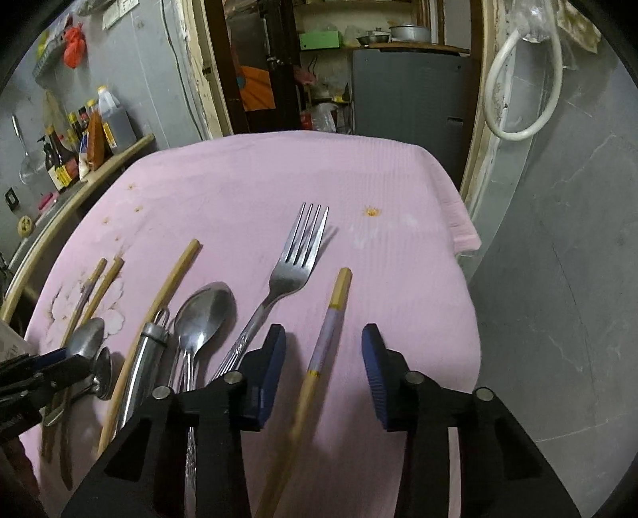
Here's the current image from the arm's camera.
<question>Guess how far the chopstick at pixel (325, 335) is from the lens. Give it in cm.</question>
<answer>12.1 cm</answer>
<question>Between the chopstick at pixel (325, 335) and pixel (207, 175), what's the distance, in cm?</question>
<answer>22.6 cm</answer>
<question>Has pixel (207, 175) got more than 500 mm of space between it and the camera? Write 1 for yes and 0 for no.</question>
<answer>0</answer>
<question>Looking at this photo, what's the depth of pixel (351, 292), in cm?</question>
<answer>14.0 cm</answer>
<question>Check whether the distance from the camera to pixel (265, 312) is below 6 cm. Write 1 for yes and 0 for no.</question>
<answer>0</answer>
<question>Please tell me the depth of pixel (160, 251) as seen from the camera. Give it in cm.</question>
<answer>17.9 cm</answer>
